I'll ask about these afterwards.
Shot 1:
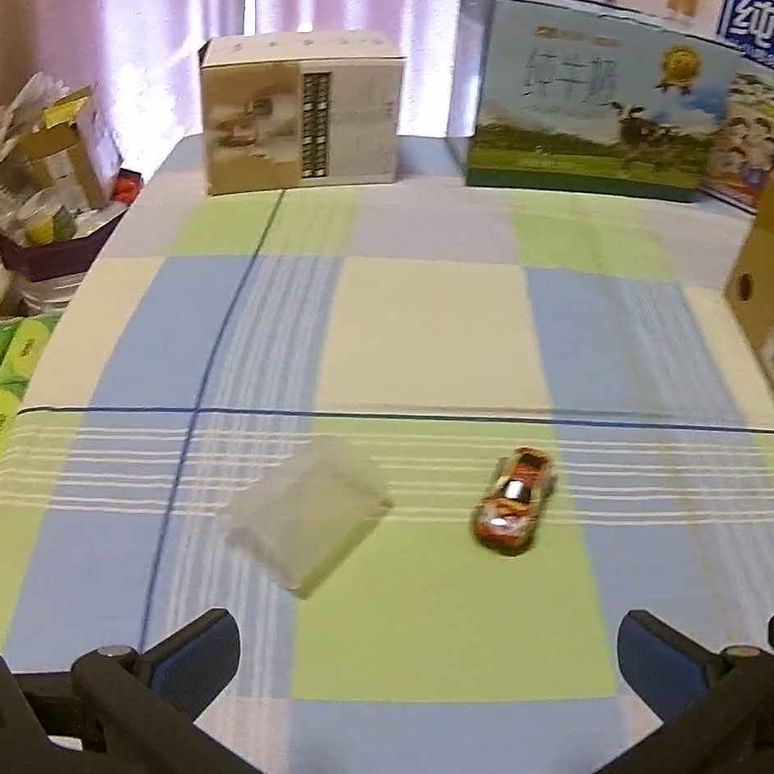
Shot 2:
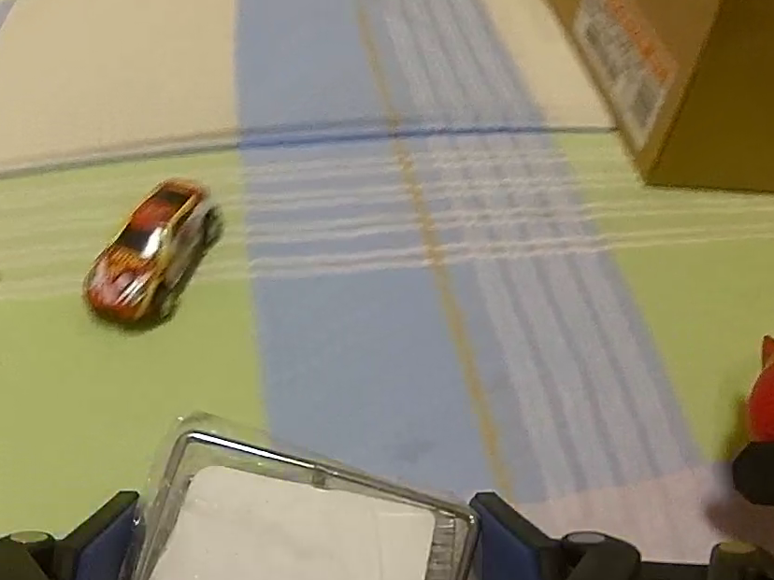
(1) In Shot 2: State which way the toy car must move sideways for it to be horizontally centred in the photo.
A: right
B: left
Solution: A
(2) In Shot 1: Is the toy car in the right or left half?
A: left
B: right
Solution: B
